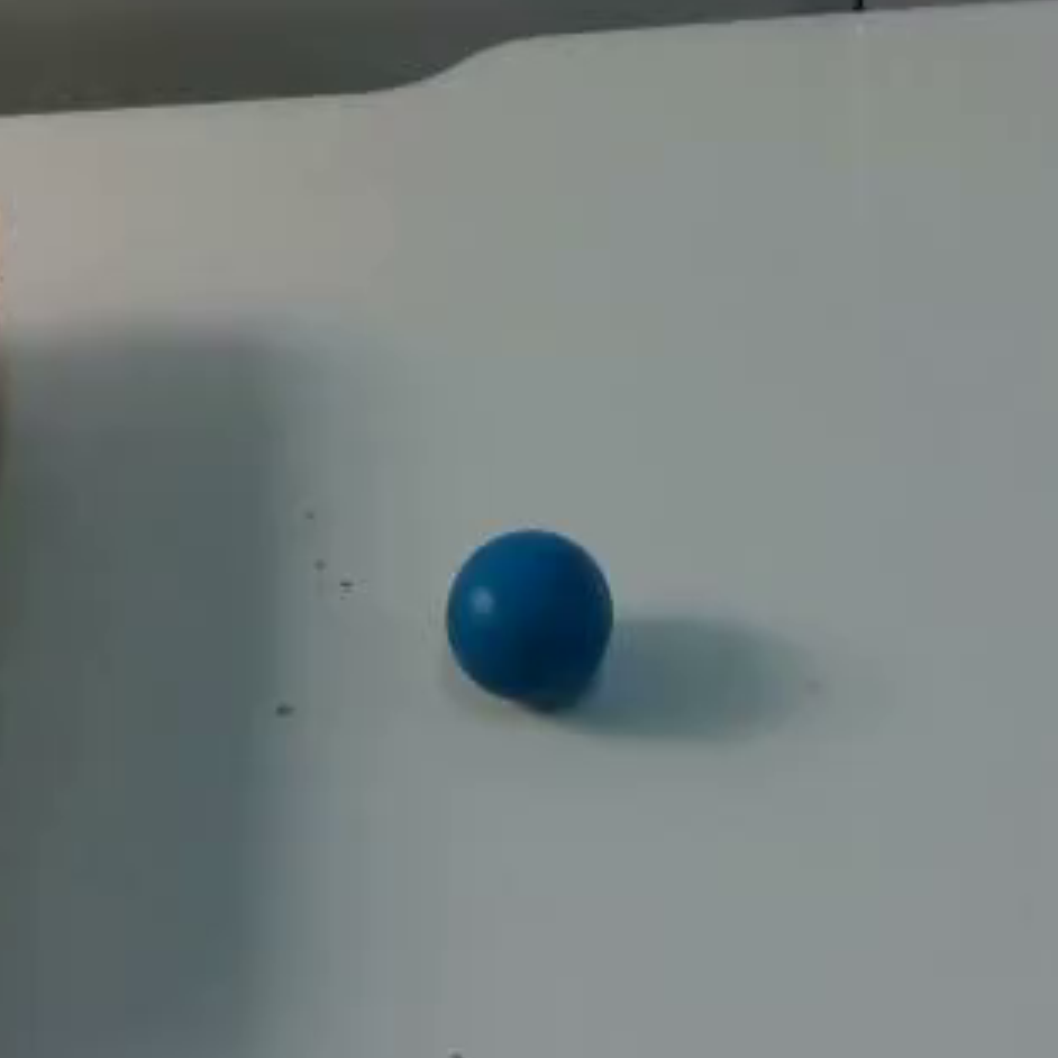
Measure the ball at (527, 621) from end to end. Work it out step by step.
Real size ≈ 4.4 cm
Opposite edges: (502, 700), (557, 534)
Size in the image = √((557 - 502)² + (700 - 534)²) = 175 px
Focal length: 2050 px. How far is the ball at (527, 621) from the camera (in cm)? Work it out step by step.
Depth = focal length · real size / size in the image = 2050 · 4.4 / 175 = 51.5 cm
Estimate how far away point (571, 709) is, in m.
0.533
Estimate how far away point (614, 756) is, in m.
0.521
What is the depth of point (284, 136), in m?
0.729
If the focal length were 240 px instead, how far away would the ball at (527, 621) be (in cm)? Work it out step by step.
Depth = focal length · real size / size in the image = 240 · 4.4 / 175 = 6.0 cm
